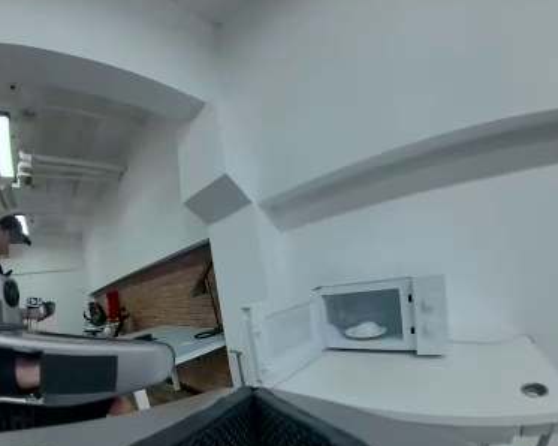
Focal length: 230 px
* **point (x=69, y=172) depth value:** 2.56 m
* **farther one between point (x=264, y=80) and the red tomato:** Red tomato not visible
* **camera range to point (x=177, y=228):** 1.77 m
